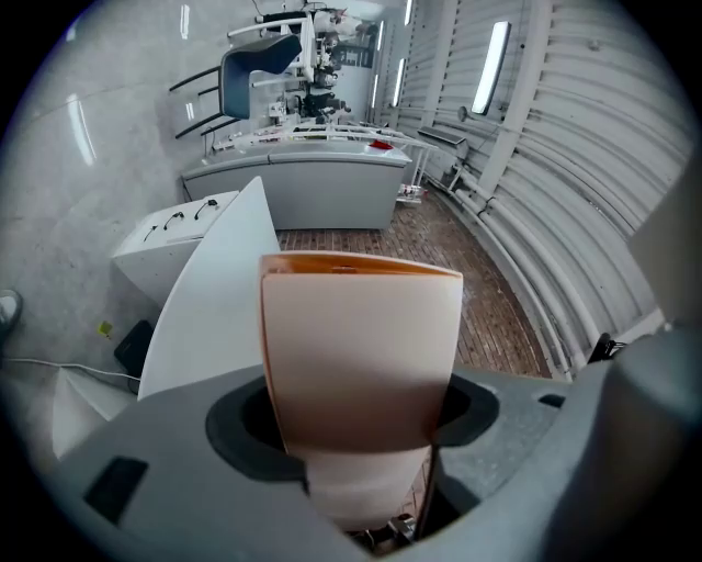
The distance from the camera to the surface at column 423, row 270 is 7.2 centimetres.
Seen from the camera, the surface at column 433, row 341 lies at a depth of 6.5 centimetres.
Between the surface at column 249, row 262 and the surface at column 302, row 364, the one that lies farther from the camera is the surface at column 249, row 262.
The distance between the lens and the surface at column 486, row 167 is 132.7 centimetres.
